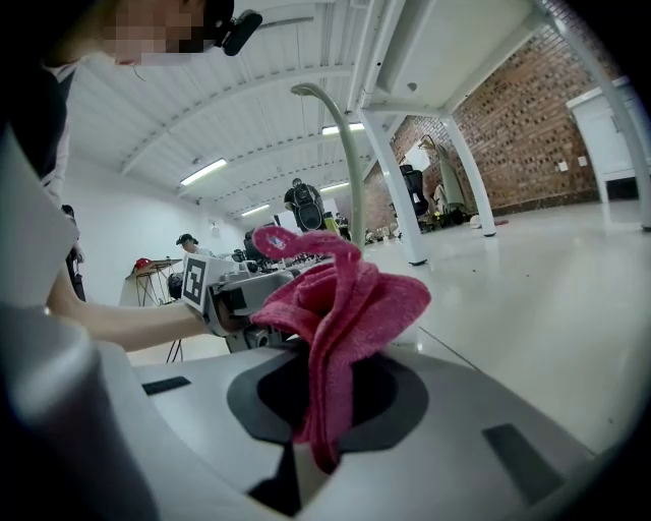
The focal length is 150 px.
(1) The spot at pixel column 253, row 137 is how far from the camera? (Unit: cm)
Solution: 257.9 centimetres
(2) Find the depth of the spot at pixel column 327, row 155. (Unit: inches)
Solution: 160.6 inches
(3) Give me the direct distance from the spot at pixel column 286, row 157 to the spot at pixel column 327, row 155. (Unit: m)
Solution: 1.242 metres
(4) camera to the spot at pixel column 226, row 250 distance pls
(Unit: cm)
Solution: 468.2 centimetres
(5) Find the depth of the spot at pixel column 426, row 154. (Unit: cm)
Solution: 193.9 centimetres
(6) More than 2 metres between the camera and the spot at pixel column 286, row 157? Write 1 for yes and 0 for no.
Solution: 1
